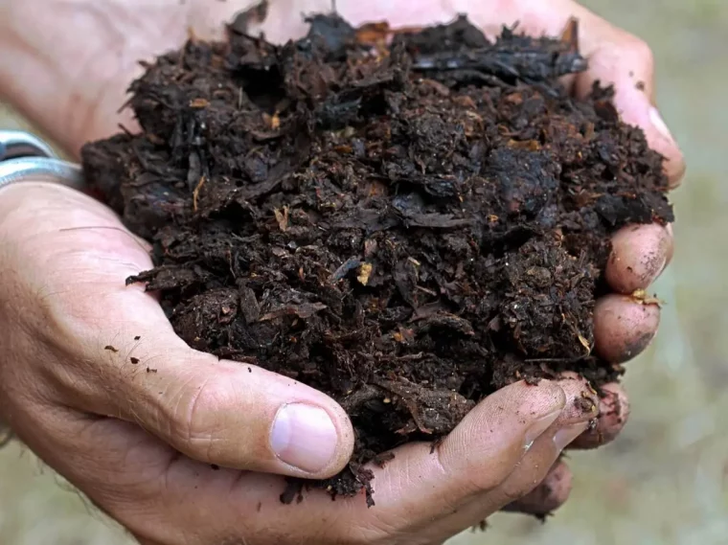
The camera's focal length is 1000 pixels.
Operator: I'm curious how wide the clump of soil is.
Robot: The real-world width of the clump of soil is close to 145 millimeters.
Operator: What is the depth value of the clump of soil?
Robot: The clump of soil lies at roughly 244 millimeters from the camera.
